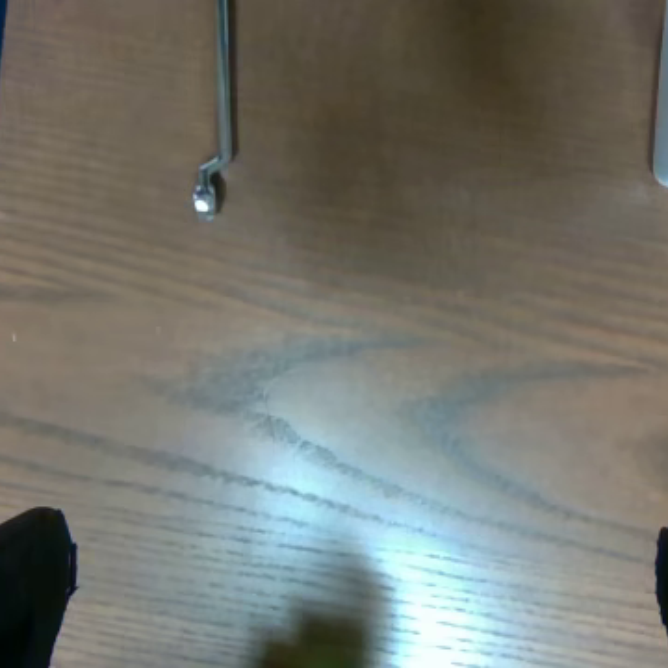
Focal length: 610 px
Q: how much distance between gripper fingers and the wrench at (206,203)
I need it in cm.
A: 20.4 centimeters
